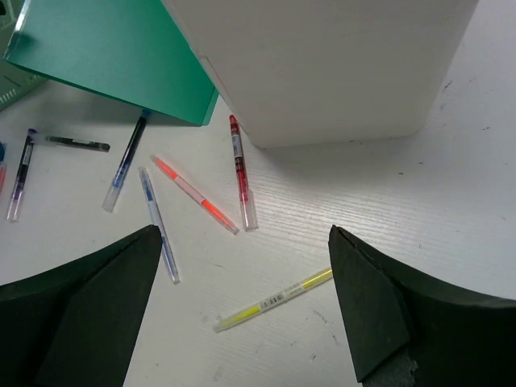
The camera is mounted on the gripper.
Q: If I jog the gripper right, will it be heading away from the yellow pen at x=325, y=274? Yes or no?
A: No.
Q: In this wrist photo, which way must the green folder at x=122, y=50 be shifted sideways to sit at the horizontal centre?
A: Right.
Q: From the gripper, is the blue pen at x=149, y=197 toward the left or right edge of the image?
A: Left.
Q: The green folder at x=122, y=50 stays put; if you carried the red pen at x=247, y=209 there, would you move it right or left across the image?
A: Left.
Q: to line up with the orange pen at x=192, y=193, should the gripper go left or right?
A: Left.
Q: Using the orange pen at x=192, y=193 as the origin, is the green folder at x=122, y=50 up or down along the image's vertical axis?
A: Up.
Q: With the green folder at x=122, y=50 as the fixed target, is the yellow pen at x=325, y=274 moved down or up in the image?
A: Up.
